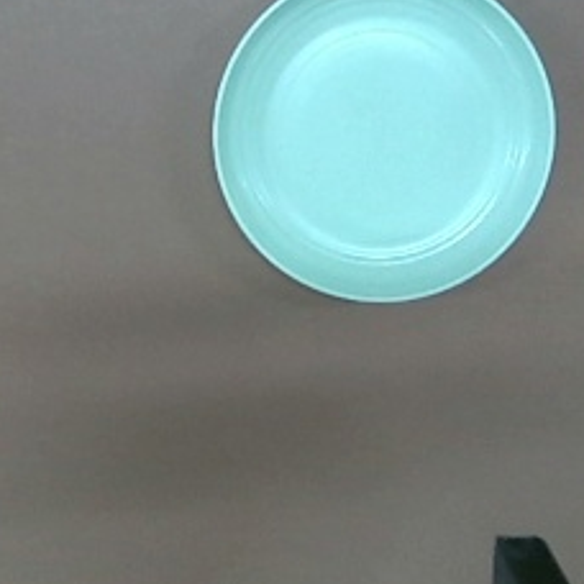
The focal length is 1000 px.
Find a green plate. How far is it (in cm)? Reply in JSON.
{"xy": [382, 131], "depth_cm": 59.0}
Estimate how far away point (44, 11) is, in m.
0.587
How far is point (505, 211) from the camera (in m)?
0.585
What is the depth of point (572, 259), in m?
0.608
